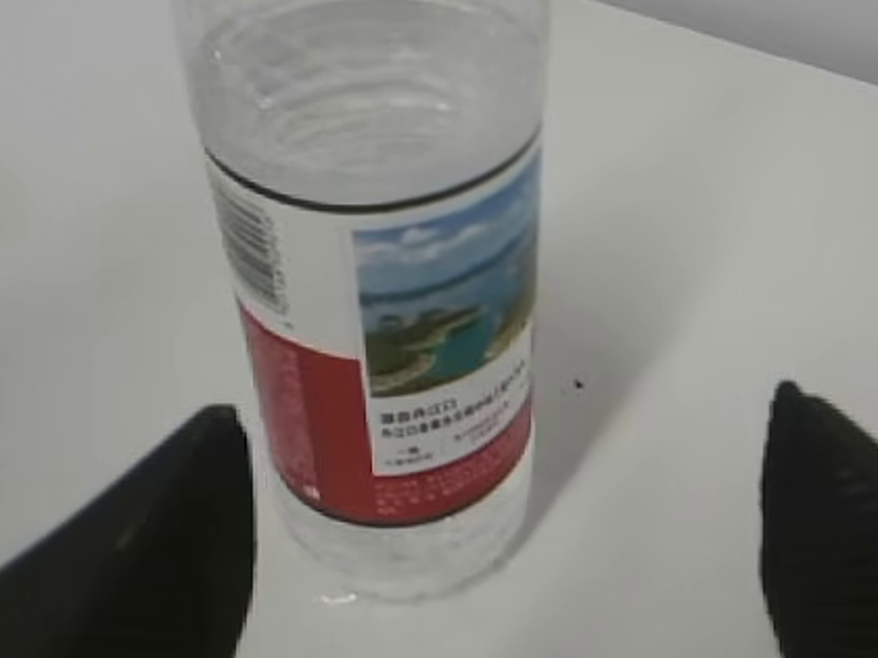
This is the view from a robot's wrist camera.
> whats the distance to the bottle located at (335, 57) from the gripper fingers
Around 7.2cm.
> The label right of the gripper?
No.
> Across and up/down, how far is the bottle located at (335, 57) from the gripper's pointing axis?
Left 2.5cm, up 3.5cm.
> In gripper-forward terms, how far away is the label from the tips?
Around 5.5cm.
